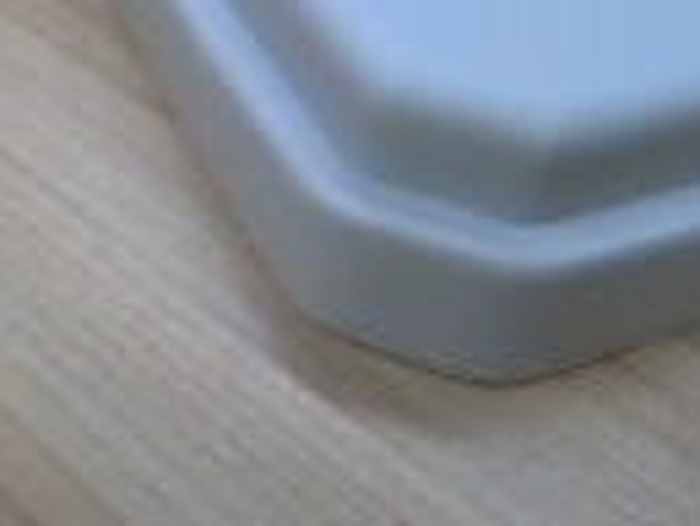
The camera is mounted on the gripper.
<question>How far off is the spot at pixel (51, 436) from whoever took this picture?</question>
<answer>Around 0.11 m.</answer>
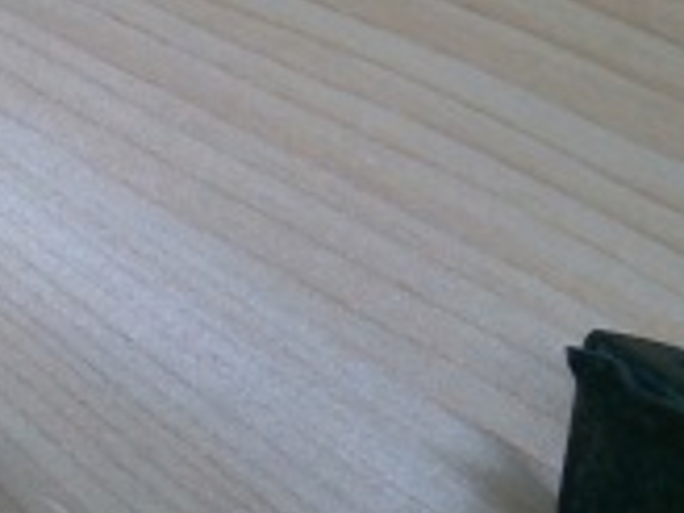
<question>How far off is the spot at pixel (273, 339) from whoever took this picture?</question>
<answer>Around 0.12 m.</answer>
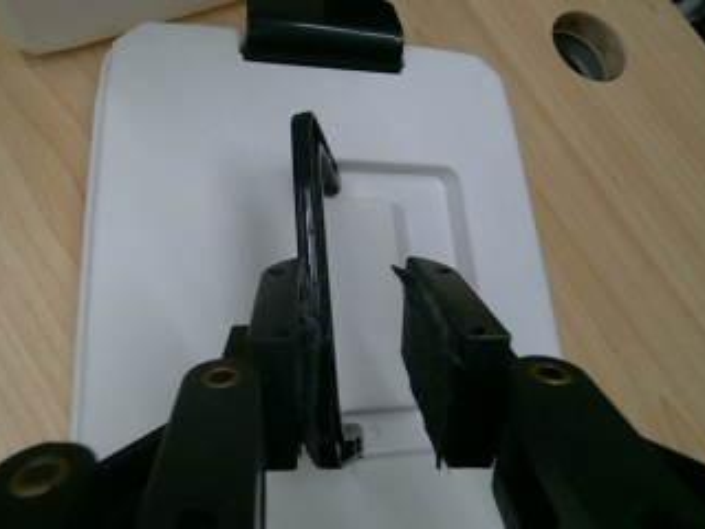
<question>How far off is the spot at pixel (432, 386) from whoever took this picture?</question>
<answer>Around 0.09 m.</answer>
